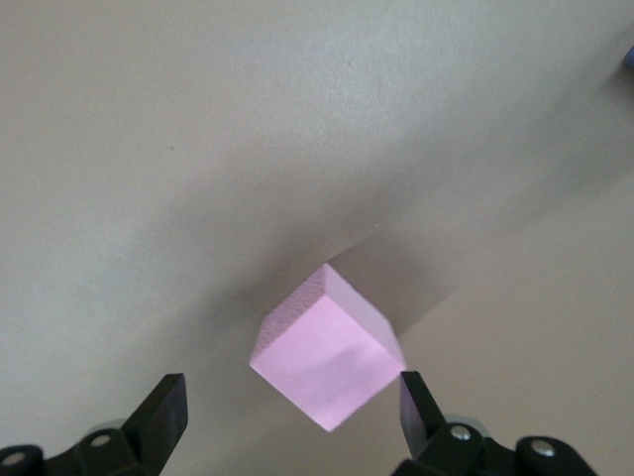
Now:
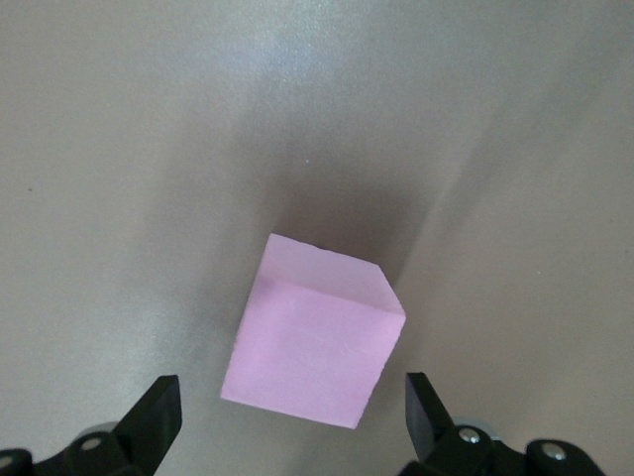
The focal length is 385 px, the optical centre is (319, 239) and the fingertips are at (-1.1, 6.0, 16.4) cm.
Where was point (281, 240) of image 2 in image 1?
[333, 272]
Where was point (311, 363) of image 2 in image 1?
[326, 370]
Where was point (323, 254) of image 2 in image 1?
[358, 296]
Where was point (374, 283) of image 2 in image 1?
[387, 333]
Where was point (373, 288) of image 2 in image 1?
[386, 336]
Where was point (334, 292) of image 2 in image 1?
[365, 327]
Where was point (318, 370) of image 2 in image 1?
[328, 377]
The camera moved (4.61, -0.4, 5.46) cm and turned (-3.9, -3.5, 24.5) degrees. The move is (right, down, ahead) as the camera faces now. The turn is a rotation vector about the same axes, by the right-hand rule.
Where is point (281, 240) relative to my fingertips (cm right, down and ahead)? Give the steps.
Match in image 1: (333, 272)
Lens distortion: small
Corrected for the turn = (333, 272) rotated by (3.9, 3.5, -24.5) degrees = (363, 233)
Shift in x = 363 - 281 = 82 px
Pixels from centre = 363 - 319 = 44 px
Depth = (focal length * move right - pixels from centre * move ahead) / shift = (385 * 4.61 - 44 * 5.46) / 82 = (1774.85 - 240.24) / 82 = 1534.61 / 82 = 18.7 cm
Right of the camera = (x - centre x) * depth / focal length = (281 - 319) * 18.7 / 385 = -1.8 cm
Down from the camera = (y - centre y) * depth / focal length = (240 - 239) * 18.7 / 385 = 0.0 cm
From the fingertips = (right, down, depth) - fingertips = (-1.8, 0.0, 18.7) - (-1.1, 6.0, 16.4) = (-0.7, -6.0, 2.3) cm
Would the fingertips close on that exact spot? no
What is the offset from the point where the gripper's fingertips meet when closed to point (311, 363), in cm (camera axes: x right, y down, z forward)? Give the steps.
Match in image 1: (326, 370)
Lens distortion: small
Corrected for the turn = (326, 370) rotated by (3.9, 3.5, -24.5) degrees = (396, 324)
Shift in x = 396 - 311 = 85 px
Pixels from centre = 396 - 319 = 77 px
Depth = (focal length * move right - pixels from centre * move ahead) / shift = (385 * 4.61 - 77 * 5.46) / 85 = (1774.85 - 420.42) / 85 = 1354.43 / 85 = 15.9 cm
Right of the camera = (x - centre x) * depth / focal length = (311 - 319) * 15.9 / 385 = -0.3 cm
Down from the camera = (y - centre y) * depth / focal length = (363 - 239) * 15.9 / 385 = 5.1 cm
From the fingertips = (right, down, depth) - fingertips = (-0.3, 5.1, 15.9) - (-1.1, 6.0, 16.4) = (0.8, -0.9, -0.5) cm
Would the fingertips close on that exact spot? yes
